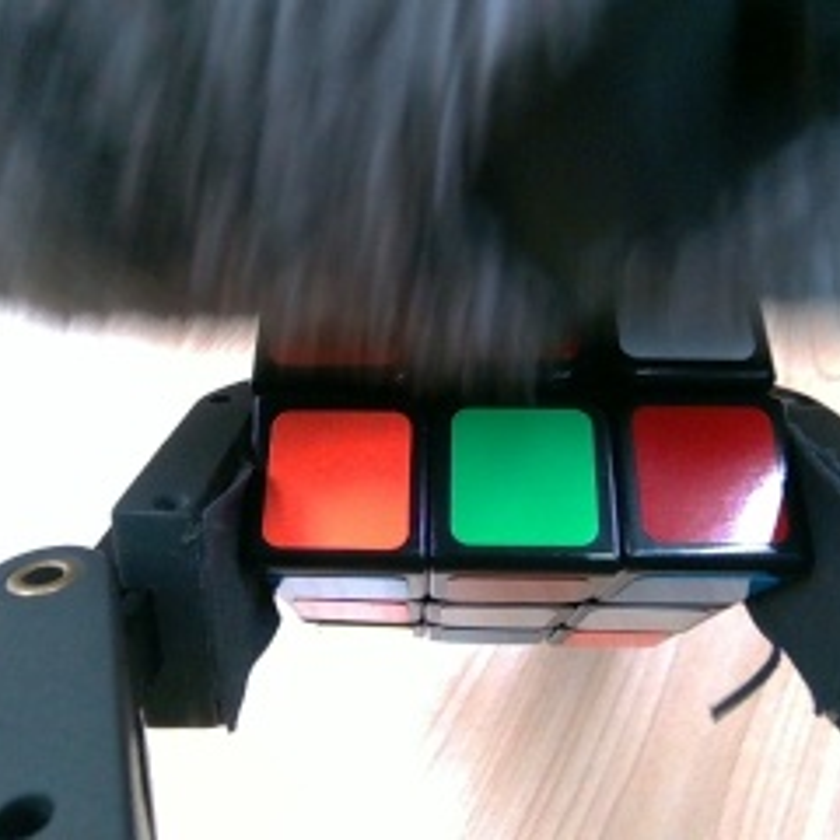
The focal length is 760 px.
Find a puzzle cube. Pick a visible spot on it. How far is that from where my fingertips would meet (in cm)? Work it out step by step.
Where the fingertips would meet: pixel (487, 470), depth ≈ 11.4 cm
Puzzle cube: pixel (523, 502), depth ≈ 8.5 cm
Forward = object depth - fingertip depth = 8.5 - 11.4 = -2.9 cm
Right of the fingertips ≈ 0.2 cm
Down from the fingertips ≈ 0.2 cm
Straight-line distance = sqrt(forward^2 + right^2 + down^2) = sqrt((-2.9)^2 + 0.2^2 + 0.2^2) = 2.9 cm
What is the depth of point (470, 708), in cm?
19.0
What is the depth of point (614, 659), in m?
0.191
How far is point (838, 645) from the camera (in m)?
0.079
